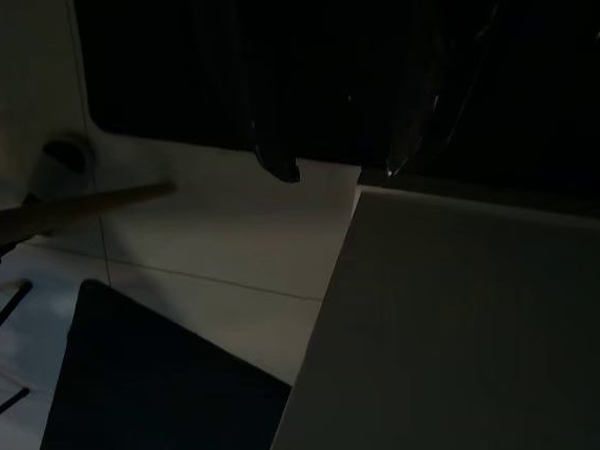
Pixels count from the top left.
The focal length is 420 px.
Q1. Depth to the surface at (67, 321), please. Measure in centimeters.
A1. 101.1 cm.

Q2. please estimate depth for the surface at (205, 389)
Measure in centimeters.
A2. 98.8 cm.

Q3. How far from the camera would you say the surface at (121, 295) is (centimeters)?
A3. 93.9 cm.

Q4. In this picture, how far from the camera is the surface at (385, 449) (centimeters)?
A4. 24.0 cm.

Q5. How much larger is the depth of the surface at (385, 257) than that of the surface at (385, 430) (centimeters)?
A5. 19.1 cm.

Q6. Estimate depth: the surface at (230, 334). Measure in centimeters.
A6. 92.5 cm.

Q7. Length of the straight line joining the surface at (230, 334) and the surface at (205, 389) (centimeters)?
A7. 17.7 cm.

